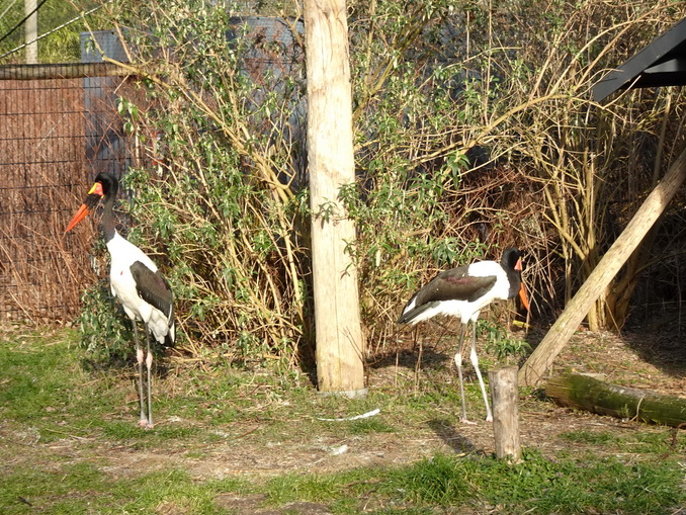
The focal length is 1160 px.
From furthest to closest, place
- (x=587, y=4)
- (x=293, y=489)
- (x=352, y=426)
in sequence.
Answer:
(x=587, y=4) > (x=352, y=426) > (x=293, y=489)

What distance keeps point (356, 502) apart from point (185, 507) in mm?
1038

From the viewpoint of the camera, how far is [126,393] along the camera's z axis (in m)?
10.2

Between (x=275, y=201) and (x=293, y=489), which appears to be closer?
(x=293, y=489)

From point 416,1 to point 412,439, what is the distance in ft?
12.7

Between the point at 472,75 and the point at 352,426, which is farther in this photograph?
the point at 472,75

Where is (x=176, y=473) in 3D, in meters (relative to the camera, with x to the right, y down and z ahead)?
(-1.10, 1.43, 7.69)

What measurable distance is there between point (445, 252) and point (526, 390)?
140cm

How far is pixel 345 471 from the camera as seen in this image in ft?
25.0

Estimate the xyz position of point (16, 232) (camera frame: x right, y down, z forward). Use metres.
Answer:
(-3.76, -0.29, 13.46)

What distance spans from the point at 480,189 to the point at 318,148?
2555 millimetres

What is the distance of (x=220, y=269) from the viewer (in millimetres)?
10093

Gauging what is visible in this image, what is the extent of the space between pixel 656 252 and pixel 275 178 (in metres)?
4.89

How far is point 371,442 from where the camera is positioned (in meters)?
8.41

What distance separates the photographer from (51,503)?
23.9 feet

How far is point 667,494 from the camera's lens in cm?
676

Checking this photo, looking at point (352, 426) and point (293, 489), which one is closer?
point (293, 489)

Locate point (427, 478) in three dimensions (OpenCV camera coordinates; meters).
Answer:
(0.52, 1.36, 7.10)

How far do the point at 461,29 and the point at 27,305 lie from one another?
566cm

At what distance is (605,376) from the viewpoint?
33.9 ft

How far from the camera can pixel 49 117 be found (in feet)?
44.5

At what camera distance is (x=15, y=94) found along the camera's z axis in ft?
46.9

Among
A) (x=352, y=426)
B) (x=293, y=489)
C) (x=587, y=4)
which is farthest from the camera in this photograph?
(x=587, y=4)
